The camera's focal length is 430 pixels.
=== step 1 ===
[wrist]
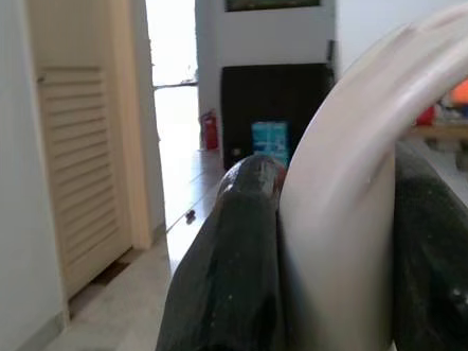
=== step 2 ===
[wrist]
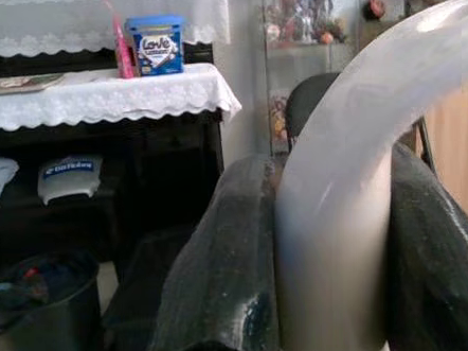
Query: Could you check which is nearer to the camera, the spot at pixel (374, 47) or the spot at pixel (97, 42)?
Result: The spot at pixel (374, 47).
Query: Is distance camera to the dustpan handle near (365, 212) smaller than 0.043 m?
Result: No.
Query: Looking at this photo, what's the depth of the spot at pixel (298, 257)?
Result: 0.066 m.
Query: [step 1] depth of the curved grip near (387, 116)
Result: 0.060 m.
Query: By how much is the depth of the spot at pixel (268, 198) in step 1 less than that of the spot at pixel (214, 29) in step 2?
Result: 1.279 m.
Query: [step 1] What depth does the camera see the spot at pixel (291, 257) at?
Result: 0.068 m.
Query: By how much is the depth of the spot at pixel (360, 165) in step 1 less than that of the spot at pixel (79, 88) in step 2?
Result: 1.084 m.
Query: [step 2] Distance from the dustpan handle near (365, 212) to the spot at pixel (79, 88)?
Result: 1.188 m.
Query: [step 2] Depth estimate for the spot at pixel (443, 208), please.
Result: 0.062 m.
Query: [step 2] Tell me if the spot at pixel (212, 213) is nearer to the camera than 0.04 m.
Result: No.
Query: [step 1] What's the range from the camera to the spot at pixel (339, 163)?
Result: 0.062 m.
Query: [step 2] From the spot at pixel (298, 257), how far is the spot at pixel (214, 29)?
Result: 1.375 m.
